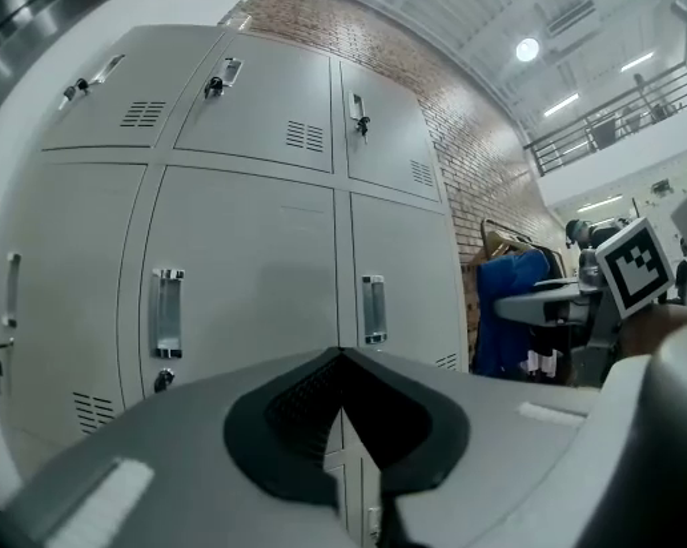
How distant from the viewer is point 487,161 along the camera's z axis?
6.836 feet

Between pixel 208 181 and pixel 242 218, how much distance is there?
0.254ft

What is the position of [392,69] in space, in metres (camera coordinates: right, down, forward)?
(0.556, -2.272, 1.561)

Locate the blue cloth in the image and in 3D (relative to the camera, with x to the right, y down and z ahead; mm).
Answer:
(495, 341), at (184, 86, 208)

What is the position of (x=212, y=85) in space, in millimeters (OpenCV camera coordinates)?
(-222, -309, 214)

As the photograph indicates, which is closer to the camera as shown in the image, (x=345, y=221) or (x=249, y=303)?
(x=249, y=303)

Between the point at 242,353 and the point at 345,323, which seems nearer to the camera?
the point at 242,353

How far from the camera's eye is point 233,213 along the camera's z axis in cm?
24.6

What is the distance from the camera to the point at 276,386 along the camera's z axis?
0.071 m

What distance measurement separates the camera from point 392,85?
1.557 ft

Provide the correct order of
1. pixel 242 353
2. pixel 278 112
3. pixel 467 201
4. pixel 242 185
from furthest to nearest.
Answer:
1. pixel 467 201
2. pixel 278 112
3. pixel 242 185
4. pixel 242 353

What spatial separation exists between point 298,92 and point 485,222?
49.20 inches

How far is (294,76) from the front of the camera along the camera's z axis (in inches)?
12.60

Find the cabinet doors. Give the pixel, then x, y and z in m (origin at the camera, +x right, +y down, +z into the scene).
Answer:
(249, 262), at (-0.123, -0.013, 0.249)

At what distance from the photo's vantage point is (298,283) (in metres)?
0.274

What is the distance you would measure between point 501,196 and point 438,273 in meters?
2.645

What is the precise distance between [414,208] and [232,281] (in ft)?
1.216

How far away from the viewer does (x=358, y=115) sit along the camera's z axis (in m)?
0.381

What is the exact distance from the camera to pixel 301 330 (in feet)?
0.876
